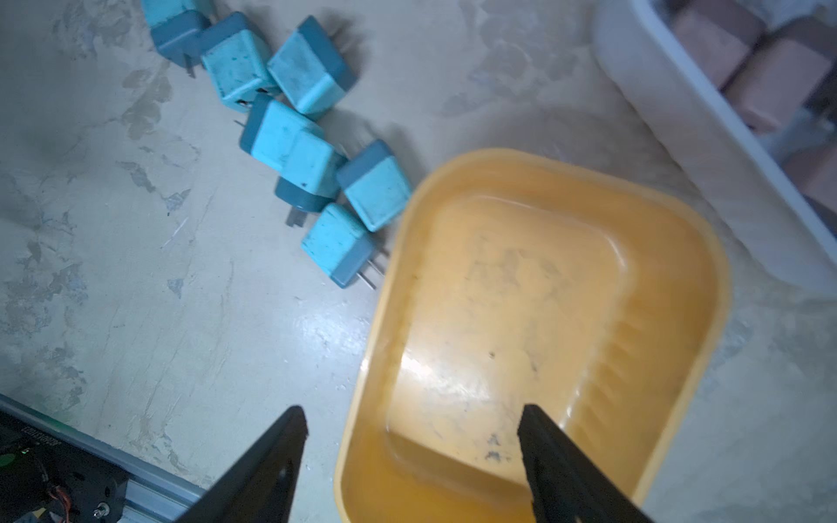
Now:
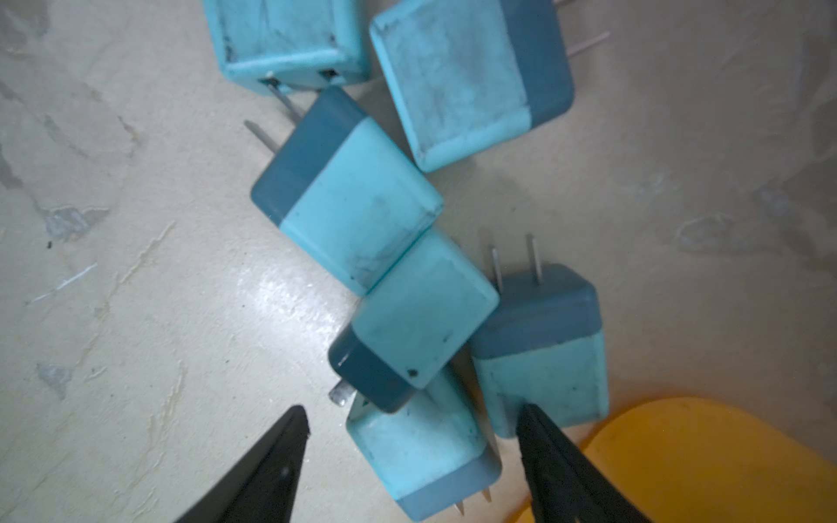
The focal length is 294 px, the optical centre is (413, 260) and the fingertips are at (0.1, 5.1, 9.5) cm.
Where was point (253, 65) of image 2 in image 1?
[231, 95]
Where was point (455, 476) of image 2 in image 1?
[353, 251]
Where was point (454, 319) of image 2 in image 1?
[313, 157]
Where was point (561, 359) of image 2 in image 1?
[377, 175]
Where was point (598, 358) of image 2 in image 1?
[392, 169]
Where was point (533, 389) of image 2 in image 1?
[371, 195]
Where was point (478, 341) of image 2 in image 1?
[338, 178]
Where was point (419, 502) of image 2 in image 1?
[340, 274]
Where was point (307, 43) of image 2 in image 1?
[247, 80]
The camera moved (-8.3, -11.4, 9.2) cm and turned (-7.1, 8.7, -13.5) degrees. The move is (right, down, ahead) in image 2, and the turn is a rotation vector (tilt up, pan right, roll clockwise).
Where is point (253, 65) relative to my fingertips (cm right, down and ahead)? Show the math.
Same point in image 1: (231, 95)
Lens distortion: small, but non-square pixels can throw off triangulation
Estimated depth ≈ 7.8 cm
Right of the camera ≈ -4.3 cm
Down from the camera ≈ -4.9 cm
From the fingertips = (right, down, depth) - fingertips = (-4.3, -4.9, 7.8) - (0.1, 5.1, 9.5) = (-4.4, -10.0, -1.7) cm
Between the fingers? no
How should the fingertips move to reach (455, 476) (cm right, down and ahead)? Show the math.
Same point in image 1: (353, 251)
Lens distortion: small
With the camera's turn undone = (353, 251) rotated by (7.1, -8.7, 13.5) degrees = (312, 193)
Parallax in y = 193 - 476 = -283 px
Pixels from centre = 193 - 260 = -67 px
Depth = (focal length × move down - pixels from centre × move ahead) / parallax = (294 × (-11.4) - (-67) × 9.2) / (-283) = (-3351.6 - (-616.4)) / (-283) = -2735.2 / (-283) = 9.7 cm
Right of the camera ≈ 1.4 cm
Down from the camera ≈ 6.6 cm
From the fingertips = (right, down, depth) - fingertips = (1.4, 6.6, 9.7) - (0.1, 5.1, 9.5) = (1.3, 1.5, 0.2) cm
Between the fingers? maybe
